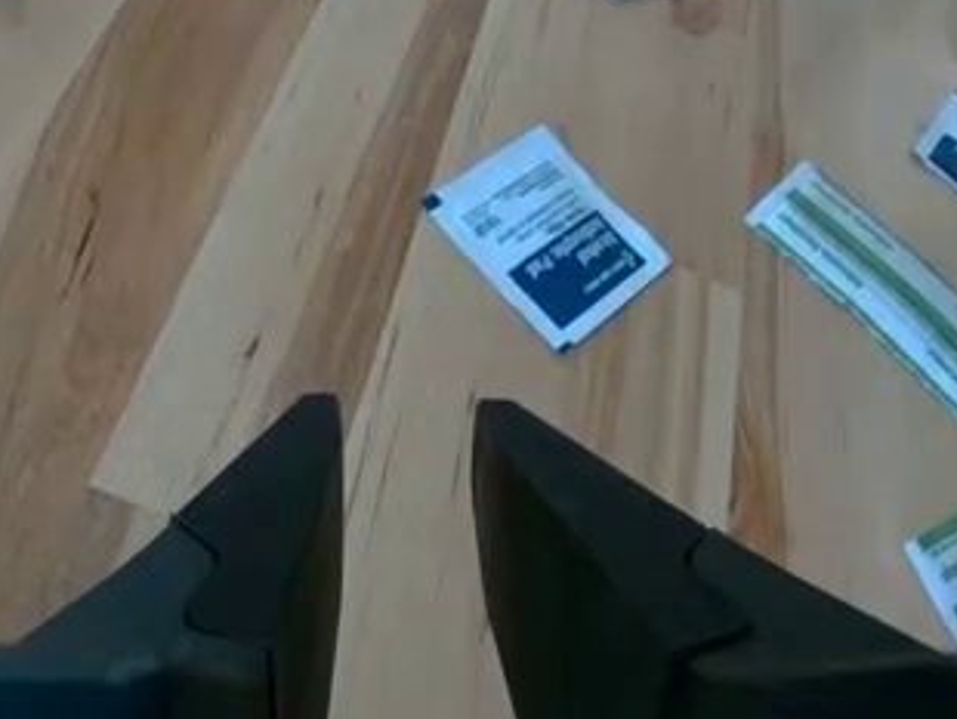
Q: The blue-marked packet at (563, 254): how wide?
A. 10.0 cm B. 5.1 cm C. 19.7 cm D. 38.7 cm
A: B
